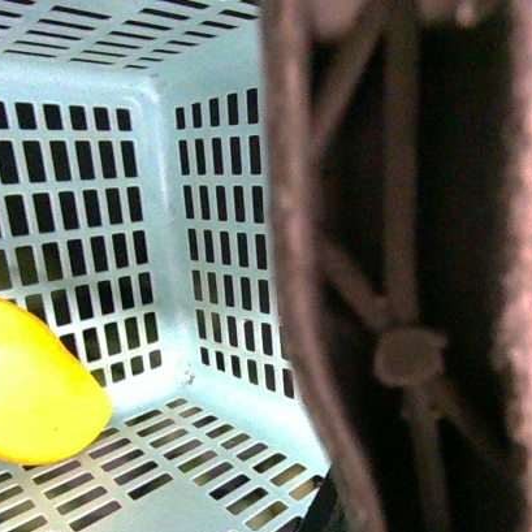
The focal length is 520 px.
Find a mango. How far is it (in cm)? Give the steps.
Position in the image: (4, 376)
Edges: (18, 306), (18, 463)
Size in the image = 463 - 306 = 157 px
Real size: about 7.3 cm
Depth = focal length * real size / size in the image = 520 * 7.3 / 157 = 24.2 cm
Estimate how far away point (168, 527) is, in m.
0.242
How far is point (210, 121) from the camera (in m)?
0.297
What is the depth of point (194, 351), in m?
0.347
